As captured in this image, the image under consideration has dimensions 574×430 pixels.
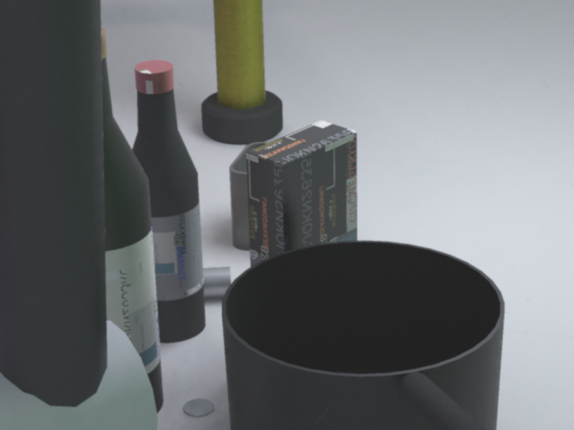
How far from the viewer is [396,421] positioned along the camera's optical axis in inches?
40.76

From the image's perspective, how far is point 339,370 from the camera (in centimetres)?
123.9

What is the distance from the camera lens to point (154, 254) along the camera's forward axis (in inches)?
49.53

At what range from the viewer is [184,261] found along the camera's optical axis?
1.27 meters

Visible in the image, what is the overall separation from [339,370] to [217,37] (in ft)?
1.73

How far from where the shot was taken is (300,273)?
1.19m

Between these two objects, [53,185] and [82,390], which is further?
[82,390]

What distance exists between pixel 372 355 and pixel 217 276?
18.0 centimetres

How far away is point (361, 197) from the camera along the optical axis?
1.54 metres

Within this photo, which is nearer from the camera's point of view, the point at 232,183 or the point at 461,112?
the point at 232,183

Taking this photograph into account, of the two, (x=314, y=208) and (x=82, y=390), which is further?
(x=314, y=208)

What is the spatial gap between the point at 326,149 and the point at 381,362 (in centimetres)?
17.8

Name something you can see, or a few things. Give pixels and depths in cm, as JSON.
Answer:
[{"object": "pot", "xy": [363, 333], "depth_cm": 122.7}, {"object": "coin", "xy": [199, 408], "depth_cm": 119.8}]

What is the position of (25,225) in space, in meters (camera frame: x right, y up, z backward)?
(-0.148, -0.006, -0.886)

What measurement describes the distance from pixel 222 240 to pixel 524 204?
0.30m

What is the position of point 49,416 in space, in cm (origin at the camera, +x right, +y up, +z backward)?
(-14.4, -12.2, -94.9)

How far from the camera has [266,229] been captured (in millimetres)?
1194

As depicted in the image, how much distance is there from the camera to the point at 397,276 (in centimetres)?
120.1
